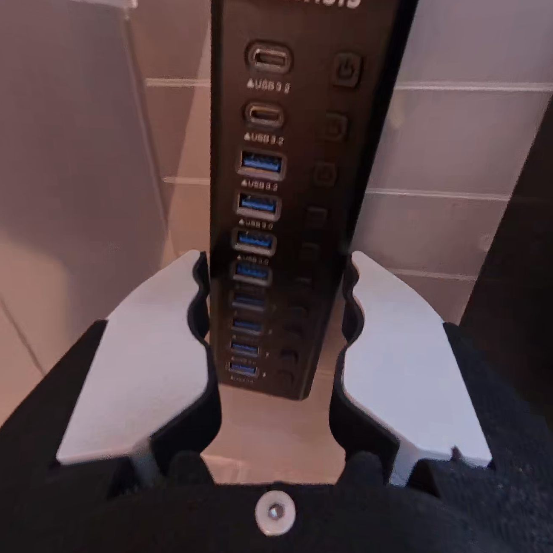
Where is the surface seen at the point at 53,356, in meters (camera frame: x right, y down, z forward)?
(-0.068, 0.025, 0.105)

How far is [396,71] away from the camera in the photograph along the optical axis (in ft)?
0.292

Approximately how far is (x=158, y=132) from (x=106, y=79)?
1.02 inches

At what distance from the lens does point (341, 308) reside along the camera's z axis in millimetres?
159

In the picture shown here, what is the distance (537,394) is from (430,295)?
6.1 centimetres

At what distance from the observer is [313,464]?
0.692 ft

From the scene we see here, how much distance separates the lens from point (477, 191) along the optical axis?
0.403 ft

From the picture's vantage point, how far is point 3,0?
75 mm

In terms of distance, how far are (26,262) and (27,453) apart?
54mm

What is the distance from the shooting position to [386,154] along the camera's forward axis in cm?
12.2

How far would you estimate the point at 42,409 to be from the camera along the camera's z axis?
68mm

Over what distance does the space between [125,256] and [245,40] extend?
8.8 centimetres

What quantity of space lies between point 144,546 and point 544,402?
0.323ft

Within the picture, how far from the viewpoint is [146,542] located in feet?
0.153

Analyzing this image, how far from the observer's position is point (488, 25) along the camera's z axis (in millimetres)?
99

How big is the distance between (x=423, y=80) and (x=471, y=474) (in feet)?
0.358

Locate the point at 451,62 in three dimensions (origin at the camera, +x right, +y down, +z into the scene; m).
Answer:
(0.054, -0.065, 0.105)

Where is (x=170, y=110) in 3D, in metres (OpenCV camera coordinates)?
(-0.039, -0.061, 0.127)
